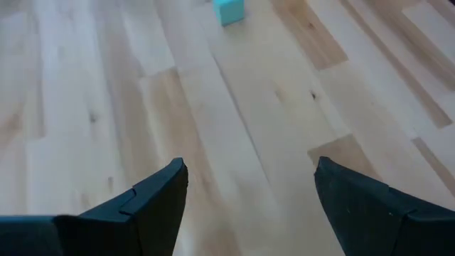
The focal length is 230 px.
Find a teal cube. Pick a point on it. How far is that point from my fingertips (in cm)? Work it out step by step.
Where the fingertips would meet: pixel (250, 170), depth: about 11.0 cm
Teal cube: pixel (225, 11), depth: about 26.4 cm
Ahead = object depth - fingertip depth = 26.4 - 11.0 = 15.4 cm
Right of the fingertips: about -1.5 cm
Down from the fingertips: about -15.6 cm
Straight-line distance = sqrt(ahead^2 + right^2 + down^2) = sqrt(15.4^2 + (-1.5)^2 + (-15.6)^2) = 22.0 cm
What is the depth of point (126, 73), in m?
0.27
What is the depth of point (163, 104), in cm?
24.5
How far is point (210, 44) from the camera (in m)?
0.27
